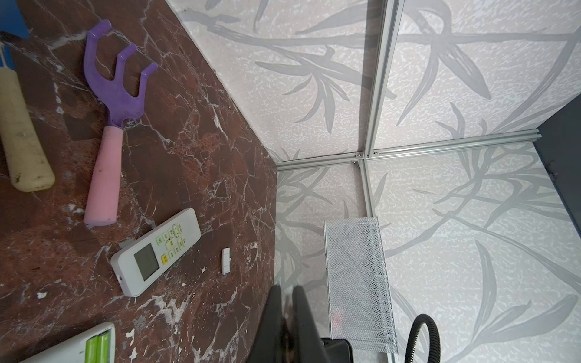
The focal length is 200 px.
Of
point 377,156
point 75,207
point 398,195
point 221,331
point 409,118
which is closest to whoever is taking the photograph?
point 75,207

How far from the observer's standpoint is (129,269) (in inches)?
9.22

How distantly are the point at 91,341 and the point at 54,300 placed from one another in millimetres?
51

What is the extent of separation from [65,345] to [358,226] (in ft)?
2.250

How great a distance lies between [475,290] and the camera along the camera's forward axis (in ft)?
2.042

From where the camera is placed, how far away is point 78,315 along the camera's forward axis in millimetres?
200

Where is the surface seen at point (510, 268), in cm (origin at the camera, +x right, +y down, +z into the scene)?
(67.5, 25.0, 62.0)

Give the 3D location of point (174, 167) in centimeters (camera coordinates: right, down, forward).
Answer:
(-18.8, -2.1, 33.4)

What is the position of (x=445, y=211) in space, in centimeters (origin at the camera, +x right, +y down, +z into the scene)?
(55.2, 10.1, 71.8)

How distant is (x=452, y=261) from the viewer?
66.4 centimetres

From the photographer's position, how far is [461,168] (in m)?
0.754

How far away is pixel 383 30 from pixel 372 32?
0.168ft

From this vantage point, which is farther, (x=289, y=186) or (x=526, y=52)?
(x=289, y=186)

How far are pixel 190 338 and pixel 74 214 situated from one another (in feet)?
0.830

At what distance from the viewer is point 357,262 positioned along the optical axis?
69.5 cm

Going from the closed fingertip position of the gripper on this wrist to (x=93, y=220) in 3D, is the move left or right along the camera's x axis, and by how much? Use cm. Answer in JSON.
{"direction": "left", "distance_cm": 19.6}

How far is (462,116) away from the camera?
0.662m

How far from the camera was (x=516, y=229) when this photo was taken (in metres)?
0.650

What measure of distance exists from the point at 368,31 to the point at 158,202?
0.509 meters

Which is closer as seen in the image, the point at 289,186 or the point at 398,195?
the point at 398,195

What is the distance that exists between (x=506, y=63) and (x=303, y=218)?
0.717 m

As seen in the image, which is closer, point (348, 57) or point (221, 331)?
point (221, 331)

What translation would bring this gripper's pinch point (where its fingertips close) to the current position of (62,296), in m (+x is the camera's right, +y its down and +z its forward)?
(-0.212, 0.050, 0.096)

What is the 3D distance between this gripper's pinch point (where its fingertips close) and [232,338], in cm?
46.6

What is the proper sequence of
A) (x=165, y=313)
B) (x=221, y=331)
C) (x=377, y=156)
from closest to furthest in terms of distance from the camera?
(x=165, y=313)
(x=221, y=331)
(x=377, y=156)

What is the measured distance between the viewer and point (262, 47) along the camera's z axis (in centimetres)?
46.3

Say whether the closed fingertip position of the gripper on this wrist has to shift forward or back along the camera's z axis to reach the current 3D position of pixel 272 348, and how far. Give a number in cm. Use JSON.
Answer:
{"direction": "back", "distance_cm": 3.4}
